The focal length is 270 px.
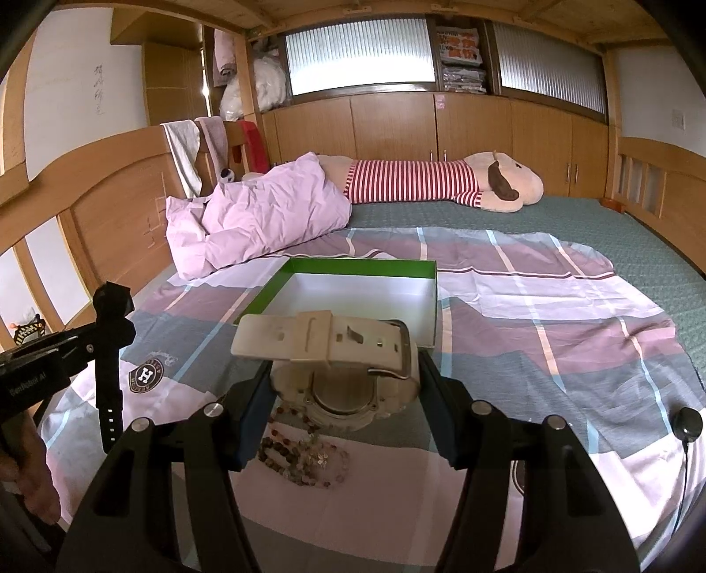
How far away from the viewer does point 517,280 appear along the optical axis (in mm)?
483

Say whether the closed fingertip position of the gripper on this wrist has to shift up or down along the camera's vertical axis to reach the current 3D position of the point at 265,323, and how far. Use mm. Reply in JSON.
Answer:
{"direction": "up", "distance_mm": 23}

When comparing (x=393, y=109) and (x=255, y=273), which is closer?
(x=255, y=273)

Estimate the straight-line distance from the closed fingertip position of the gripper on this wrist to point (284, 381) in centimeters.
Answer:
4.1

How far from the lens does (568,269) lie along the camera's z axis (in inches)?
18.98

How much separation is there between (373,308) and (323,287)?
11.1cm

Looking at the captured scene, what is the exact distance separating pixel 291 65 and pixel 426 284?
1315 millimetres

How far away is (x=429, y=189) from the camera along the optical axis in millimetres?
962

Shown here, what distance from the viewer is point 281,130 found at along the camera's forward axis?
1.148 metres

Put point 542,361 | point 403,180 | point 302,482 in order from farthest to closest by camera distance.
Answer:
point 403,180 > point 542,361 > point 302,482

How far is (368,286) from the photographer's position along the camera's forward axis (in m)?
0.492

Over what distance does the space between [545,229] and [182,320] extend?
3.373 ft

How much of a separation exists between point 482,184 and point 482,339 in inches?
29.30

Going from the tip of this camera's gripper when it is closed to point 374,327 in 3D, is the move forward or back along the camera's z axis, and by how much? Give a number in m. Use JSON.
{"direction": "back", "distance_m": 0.031}

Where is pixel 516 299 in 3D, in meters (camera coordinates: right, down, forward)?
(0.312, 0.022, 0.436)

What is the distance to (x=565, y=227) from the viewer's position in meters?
0.694

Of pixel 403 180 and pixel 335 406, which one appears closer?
pixel 335 406

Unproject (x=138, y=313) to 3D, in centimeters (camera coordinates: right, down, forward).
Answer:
(-53.0, 6.5, 53.4)

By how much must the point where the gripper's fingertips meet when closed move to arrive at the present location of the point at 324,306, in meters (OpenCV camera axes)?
(-0.045, -0.002, 0.360)

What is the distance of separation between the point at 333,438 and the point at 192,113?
2.670m

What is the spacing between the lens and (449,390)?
0.272ft

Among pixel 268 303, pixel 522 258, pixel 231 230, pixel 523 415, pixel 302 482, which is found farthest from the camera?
pixel 231 230

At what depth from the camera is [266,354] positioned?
9.1 cm

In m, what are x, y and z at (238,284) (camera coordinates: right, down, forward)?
(-0.259, -0.006, 0.600)

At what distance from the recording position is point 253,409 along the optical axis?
80 millimetres

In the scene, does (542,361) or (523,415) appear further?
(542,361)

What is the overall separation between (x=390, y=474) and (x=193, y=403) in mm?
284
